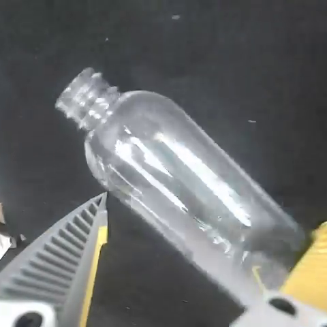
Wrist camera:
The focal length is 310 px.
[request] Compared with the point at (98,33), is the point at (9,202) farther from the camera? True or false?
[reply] True
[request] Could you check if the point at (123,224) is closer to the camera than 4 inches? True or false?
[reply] False
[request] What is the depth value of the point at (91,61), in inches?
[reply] The depth is 4.9 inches.
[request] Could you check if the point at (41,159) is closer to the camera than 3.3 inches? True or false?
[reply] False
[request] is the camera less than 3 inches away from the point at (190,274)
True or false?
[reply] False
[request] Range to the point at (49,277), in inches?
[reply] That's 3.4 inches.
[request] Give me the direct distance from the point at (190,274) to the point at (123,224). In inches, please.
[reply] 2.1 inches
